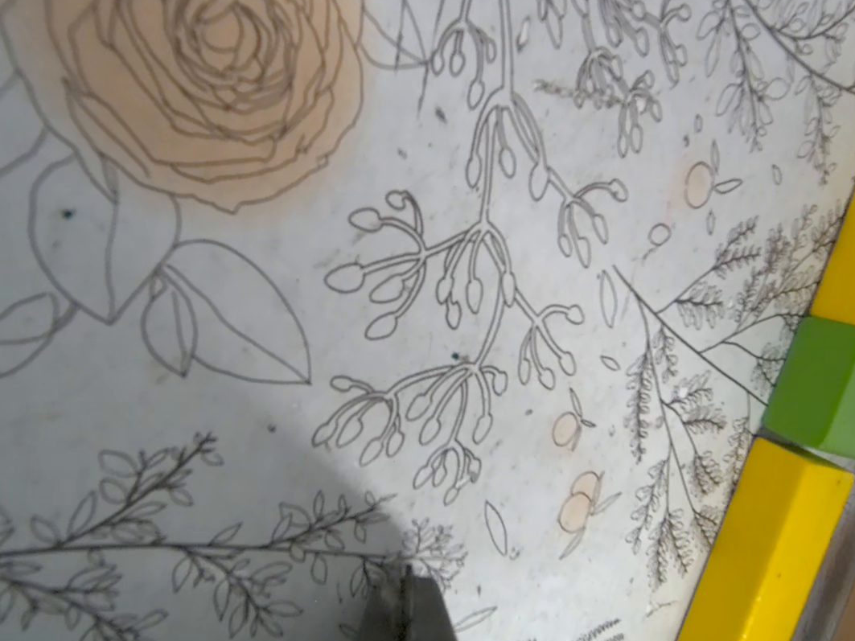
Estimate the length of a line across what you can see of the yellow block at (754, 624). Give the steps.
Actual span: about 2.8 cm
Endpoints: (692, 600), (791, 638)
Apparent span = sqrt((791 - 692)^2 + (638 - 600)^2) = 106 px
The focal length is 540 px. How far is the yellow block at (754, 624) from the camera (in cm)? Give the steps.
Depth = focal length * actual span / apparent span = 540 * 2.8 / 106 = 14.3 cm
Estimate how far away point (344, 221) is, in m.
0.077
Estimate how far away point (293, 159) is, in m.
0.071
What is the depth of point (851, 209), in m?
0.141
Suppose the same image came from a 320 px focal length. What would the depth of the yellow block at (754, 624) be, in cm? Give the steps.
Depth = focal length * actual span / apparent span = 320 * 2.8 / 106 = 8.5 cm
